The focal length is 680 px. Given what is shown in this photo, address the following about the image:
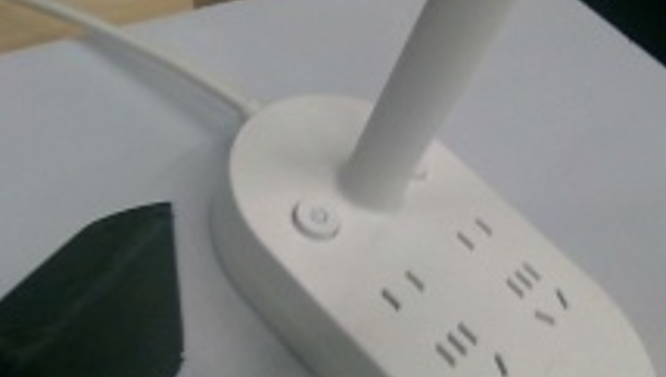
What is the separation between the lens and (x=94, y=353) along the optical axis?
0.240ft

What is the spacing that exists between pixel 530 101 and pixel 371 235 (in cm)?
19.0

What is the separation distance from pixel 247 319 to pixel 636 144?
0.269 meters

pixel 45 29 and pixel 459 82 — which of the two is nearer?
pixel 459 82

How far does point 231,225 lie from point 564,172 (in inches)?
7.64

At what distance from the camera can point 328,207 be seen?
228mm

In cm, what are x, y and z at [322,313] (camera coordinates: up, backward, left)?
(-3.8, -20.5, 0.3)

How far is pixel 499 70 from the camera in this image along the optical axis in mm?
388

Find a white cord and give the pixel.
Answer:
(32,1)

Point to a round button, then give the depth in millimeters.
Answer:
(315, 216), 224 millimeters

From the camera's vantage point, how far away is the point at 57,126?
257 millimetres

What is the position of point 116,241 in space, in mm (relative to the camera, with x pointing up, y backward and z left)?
(-7, -85, 26)

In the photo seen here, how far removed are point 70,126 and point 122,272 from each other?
7.72 inches

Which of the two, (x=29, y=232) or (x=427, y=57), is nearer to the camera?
(x=427, y=57)

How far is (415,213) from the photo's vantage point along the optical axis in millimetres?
243

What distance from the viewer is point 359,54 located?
0.354 m

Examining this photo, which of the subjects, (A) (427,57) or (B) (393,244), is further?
(B) (393,244)

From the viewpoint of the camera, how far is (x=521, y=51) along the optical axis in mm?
412

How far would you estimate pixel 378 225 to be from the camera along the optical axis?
0.763ft
